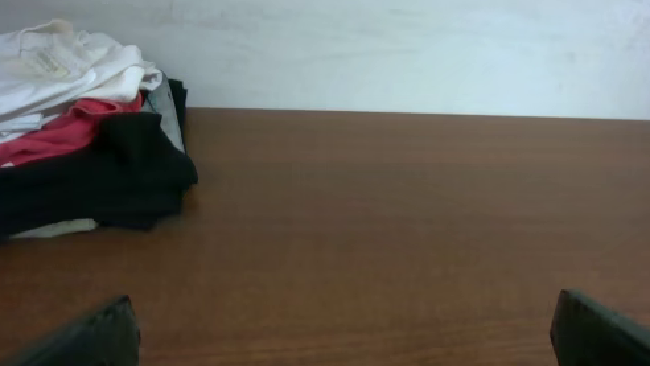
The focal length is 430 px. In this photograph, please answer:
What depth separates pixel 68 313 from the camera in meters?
0.31

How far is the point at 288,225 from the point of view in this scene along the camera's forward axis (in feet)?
1.31

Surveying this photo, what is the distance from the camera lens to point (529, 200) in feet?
1.47

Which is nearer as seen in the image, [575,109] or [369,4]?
[369,4]

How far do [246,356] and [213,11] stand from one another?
1.419 feet

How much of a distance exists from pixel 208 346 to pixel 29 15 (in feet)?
1.63

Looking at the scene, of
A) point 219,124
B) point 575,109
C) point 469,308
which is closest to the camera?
point 469,308

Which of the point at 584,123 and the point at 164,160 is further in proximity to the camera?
the point at 584,123

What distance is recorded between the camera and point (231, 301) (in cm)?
32.3

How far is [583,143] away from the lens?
570 millimetres

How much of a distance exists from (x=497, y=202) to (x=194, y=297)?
0.31 meters

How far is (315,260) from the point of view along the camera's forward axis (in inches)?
14.24

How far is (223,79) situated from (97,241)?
29.7 cm

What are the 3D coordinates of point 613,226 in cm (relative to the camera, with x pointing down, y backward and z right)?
(4.4, -41.3, 28.9)

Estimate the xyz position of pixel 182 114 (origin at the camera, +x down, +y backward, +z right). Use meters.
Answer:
(-0.090, -0.564, -0.184)

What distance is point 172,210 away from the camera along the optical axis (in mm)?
391

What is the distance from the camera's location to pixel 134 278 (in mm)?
340
